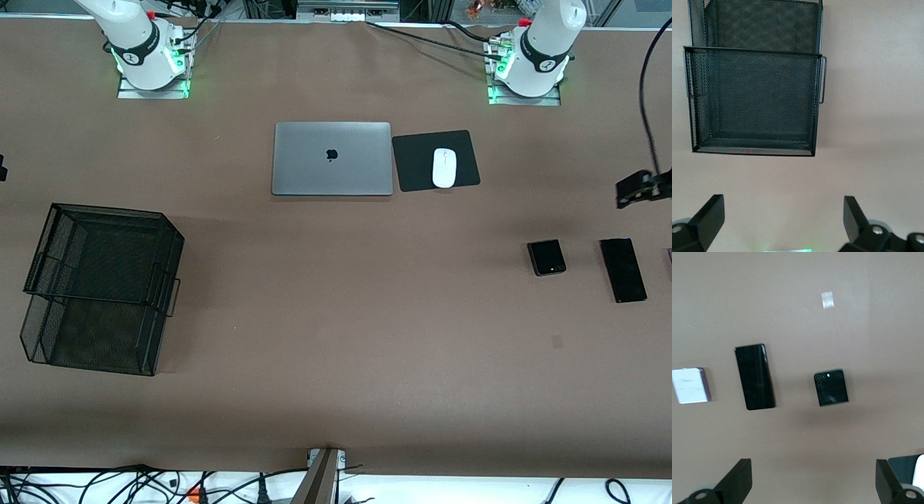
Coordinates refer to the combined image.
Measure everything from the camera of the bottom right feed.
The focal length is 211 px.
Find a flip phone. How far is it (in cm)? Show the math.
Location: (831, 388)
Opposite edges: (828, 371), (833, 404)
Apparent size = √((833 - 828)² + (404 - 371)²) = 33 px
Actual size ≈ 8.3 cm
Depth = focal length · actual size / apparent size = 211 · 8.3 / 33 = 53.1 cm
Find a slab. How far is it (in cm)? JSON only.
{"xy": [755, 377], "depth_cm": 50.5}
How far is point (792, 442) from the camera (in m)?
0.549
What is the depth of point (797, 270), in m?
0.453
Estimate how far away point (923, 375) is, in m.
0.495
